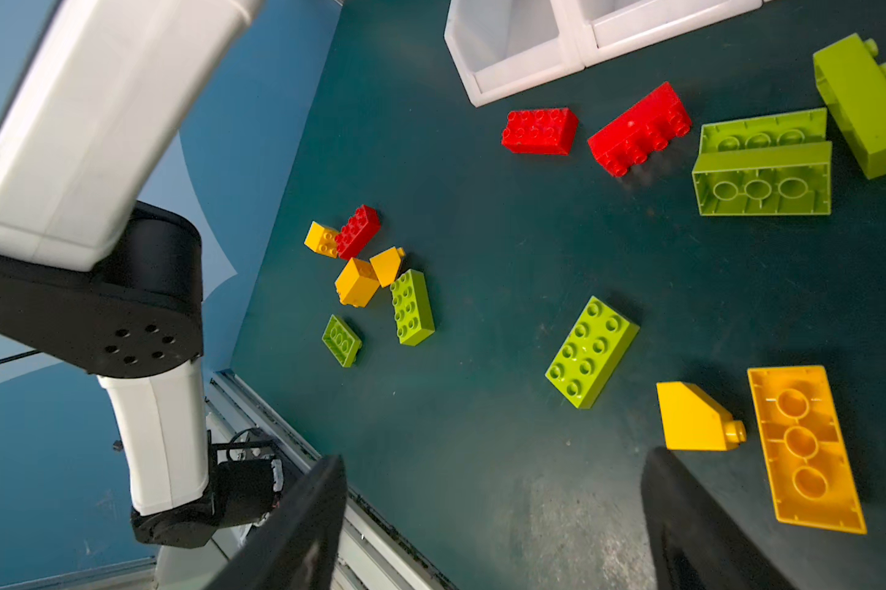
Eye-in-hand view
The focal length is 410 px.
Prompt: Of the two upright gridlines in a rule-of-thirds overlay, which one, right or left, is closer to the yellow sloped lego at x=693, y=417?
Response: Right.

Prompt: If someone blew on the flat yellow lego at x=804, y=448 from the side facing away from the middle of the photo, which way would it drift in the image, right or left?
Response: Left.

